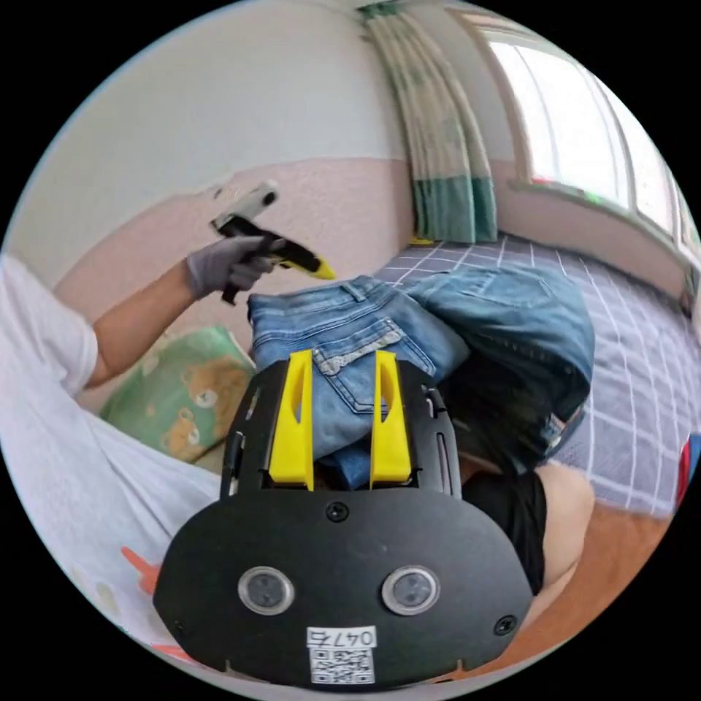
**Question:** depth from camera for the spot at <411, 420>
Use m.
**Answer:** 0.076 meters

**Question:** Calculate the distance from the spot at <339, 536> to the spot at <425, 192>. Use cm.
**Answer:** 144.6 centimeters

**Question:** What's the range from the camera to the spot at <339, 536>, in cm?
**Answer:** 3.9 centimeters

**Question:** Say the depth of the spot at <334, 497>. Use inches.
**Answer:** 1.9 inches

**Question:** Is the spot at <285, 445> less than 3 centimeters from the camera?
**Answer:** No

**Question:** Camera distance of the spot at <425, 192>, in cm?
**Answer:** 96.0 centimeters

